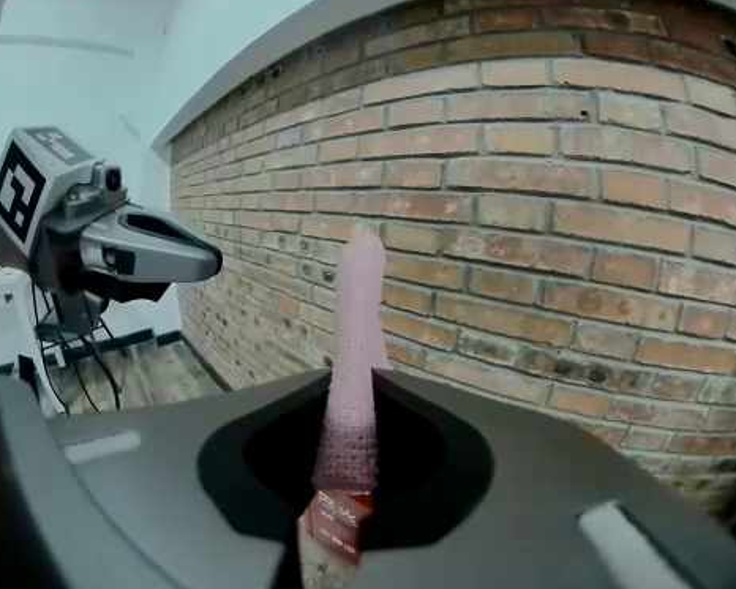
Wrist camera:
In this image, the depth of point x=569, y=332 is roughly 13in.
Between point x=171, y=341 and point x=406, y=185, the more distant from the lens is point x=171, y=341.
From the camera's viewpoint, the closer of point x=422, y=182 and point x=195, y=65 is point x=422, y=182.
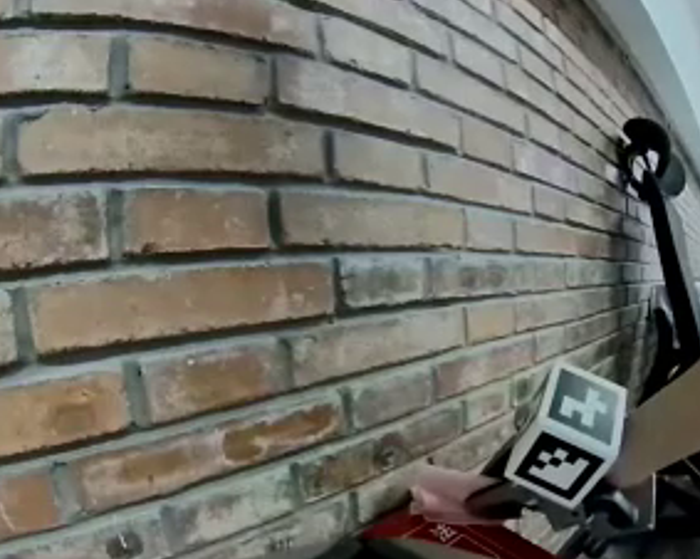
In this image, the depth of point x=597, y=307 is roughly 29in.
Between point x=520, y=349 and point x=463, y=105, the more distant from the lens is point x=520, y=349.
From the camera's viewpoint, the closer of point x=488, y=171 and point x=424, y=211 is point x=424, y=211.
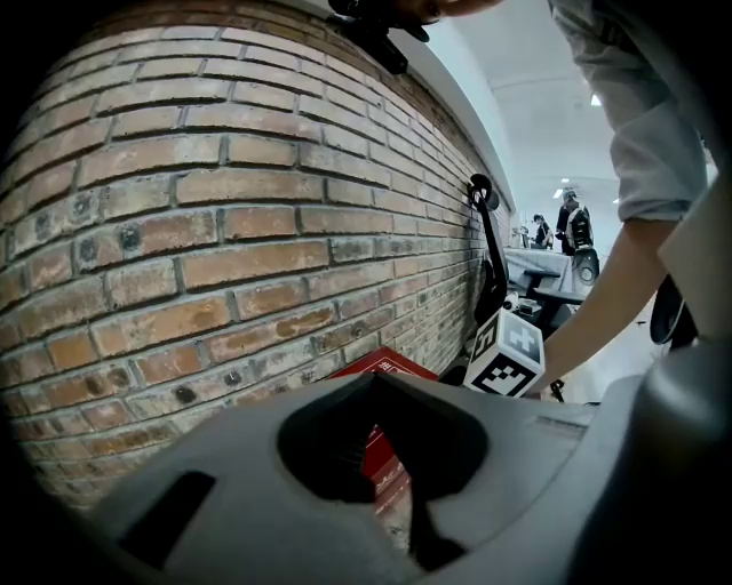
In this image, the depth of point x=308, y=355 is roughly 12in.
Between point x=285, y=161 and point x=517, y=203, the more distant from the lens is point x=517, y=203.
From the camera's viewpoint, the closer of point x=421, y=187 and point x=480, y=289 is point x=421, y=187.
